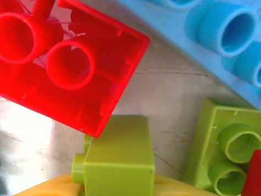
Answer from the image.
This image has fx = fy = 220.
* **viewer distance to the upturned red brick at (38, 50):** 55 mm.
* **viewer distance to the lime green brick at (117, 179):** 57 mm.
* **viewer distance to the spot at pixel (256, 101):** 65 mm.
* **viewer distance to the spot at pixel (46, 184):** 73 mm.
* **viewer distance to the spot at pixel (126, 135):** 70 mm.
* **viewer distance to the spot at pixel (174, 92):** 84 mm.
* **real distance the upturned red brick at (38, 50) to the lime green brick at (117, 179):** 40 mm.
